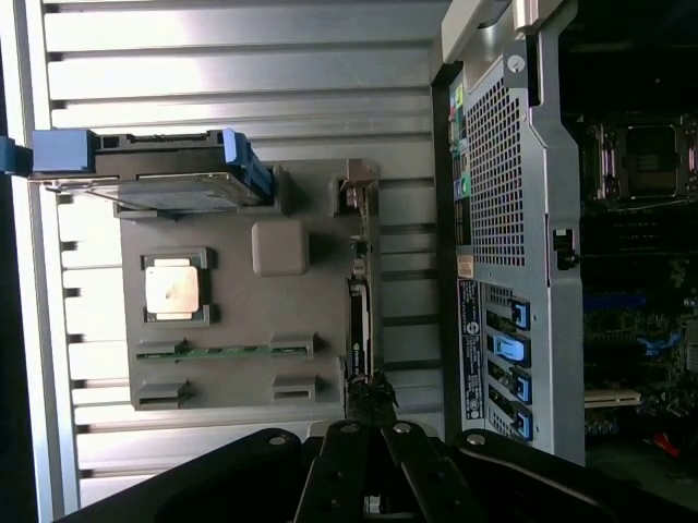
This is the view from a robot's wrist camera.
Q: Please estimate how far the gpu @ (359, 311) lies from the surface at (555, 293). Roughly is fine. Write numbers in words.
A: one hundred twenty-seven millimetres
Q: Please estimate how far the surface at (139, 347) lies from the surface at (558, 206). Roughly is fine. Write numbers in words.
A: three hundred eighteen millimetres
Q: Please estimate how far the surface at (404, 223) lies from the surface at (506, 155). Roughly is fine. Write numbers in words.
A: one hundred thirty-two millimetres
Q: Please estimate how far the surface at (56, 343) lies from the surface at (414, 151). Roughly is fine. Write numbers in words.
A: three hundred fifty-three millimetres
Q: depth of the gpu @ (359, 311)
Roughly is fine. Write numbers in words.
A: two hundred ninety-three millimetres
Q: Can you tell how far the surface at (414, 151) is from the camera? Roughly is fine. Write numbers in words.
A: three hundred seventy-two millimetres
